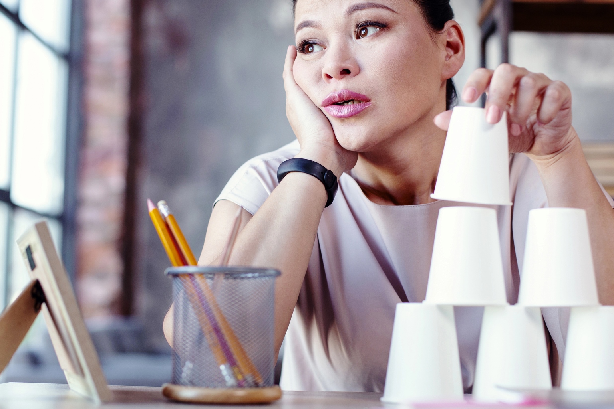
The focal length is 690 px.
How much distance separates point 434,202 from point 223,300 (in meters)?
0.60

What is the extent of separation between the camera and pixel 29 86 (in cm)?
351

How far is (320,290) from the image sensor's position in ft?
3.63

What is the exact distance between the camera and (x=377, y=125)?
1044 millimetres

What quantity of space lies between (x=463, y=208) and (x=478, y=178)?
0.11ft

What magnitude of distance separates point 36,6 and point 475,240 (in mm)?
3549

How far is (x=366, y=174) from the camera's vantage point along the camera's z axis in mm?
1211

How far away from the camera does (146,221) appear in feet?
14.1

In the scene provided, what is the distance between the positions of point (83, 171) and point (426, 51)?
333 cm

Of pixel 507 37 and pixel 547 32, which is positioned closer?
pixel 507 37

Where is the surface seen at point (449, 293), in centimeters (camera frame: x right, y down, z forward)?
(12, 8, 61)

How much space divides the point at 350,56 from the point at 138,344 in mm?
3154

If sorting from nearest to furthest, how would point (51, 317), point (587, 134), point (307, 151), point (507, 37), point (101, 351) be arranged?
point (51, 317) → point (307, 151) → point (507, 37) → point (101, 351) → point (587, 134)

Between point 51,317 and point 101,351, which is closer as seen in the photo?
point 51,317

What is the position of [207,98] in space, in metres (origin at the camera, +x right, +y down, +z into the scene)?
(-0.62, -0.66, 4.31)

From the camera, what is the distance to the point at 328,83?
1046 mm

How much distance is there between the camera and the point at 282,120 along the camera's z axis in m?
4.24

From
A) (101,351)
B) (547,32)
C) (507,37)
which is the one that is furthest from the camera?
(101,351)

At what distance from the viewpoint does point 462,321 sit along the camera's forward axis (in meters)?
1.03

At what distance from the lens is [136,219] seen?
14.1 feet

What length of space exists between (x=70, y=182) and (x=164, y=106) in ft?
2.46

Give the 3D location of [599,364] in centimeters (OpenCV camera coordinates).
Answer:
(25, 14, 60)

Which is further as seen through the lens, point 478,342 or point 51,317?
point 478,342
